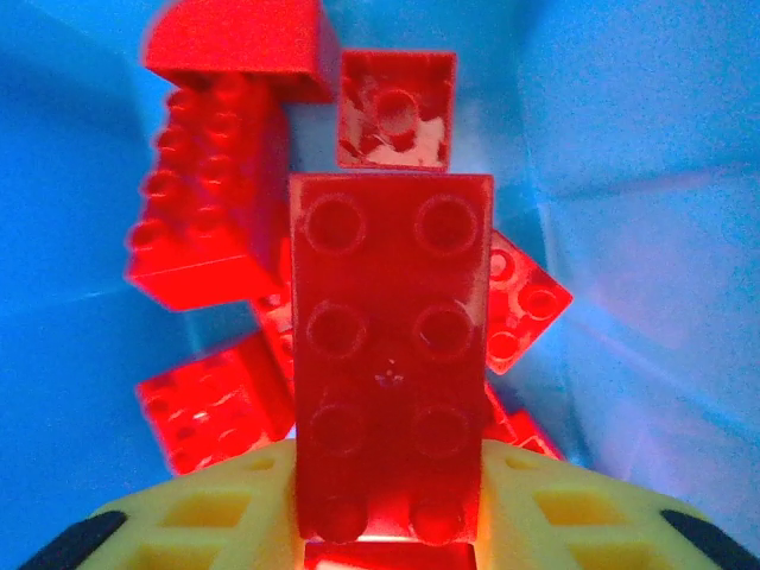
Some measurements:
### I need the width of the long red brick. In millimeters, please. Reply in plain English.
Maybe 31 millimetres.

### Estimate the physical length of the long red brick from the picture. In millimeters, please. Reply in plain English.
Roughly 58 millimetres.

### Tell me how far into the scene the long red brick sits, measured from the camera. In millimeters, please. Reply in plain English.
About 75 millimetres.

